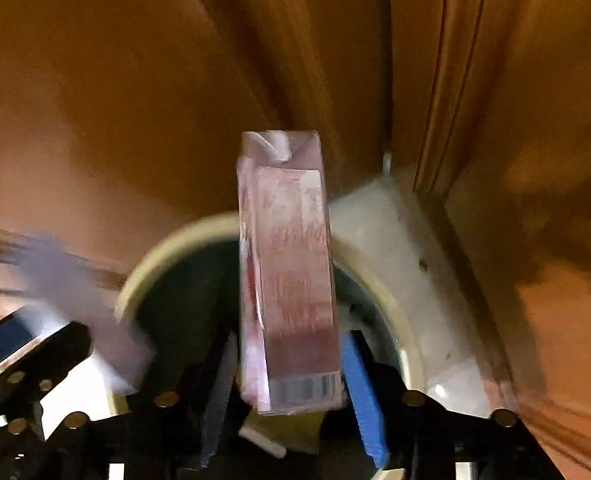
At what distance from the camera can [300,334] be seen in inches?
4.12

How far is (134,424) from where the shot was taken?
5.9 centimetres

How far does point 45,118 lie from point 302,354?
0.779 ft

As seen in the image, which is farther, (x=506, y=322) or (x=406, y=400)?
(x=506, y=322)

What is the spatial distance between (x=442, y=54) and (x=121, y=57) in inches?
8.11

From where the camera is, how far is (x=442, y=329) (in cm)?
34.8

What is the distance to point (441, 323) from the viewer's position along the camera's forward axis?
35.0 cm

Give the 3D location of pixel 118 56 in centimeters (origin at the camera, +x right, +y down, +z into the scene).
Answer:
(-11.8, -12.8, 16.5)

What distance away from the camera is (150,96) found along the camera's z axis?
21.0 centimetres

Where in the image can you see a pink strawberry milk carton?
(290, 280)

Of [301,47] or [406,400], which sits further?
[301,47]

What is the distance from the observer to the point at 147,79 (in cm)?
19.4

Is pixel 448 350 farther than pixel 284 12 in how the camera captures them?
Yes

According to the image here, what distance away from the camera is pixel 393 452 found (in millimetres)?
61

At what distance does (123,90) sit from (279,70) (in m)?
0.128

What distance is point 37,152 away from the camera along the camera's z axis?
18.5 centimetres

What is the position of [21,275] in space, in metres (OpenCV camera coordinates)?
(-0.129, 0.014, 0.107)

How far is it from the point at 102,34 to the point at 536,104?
24.0 centimetres
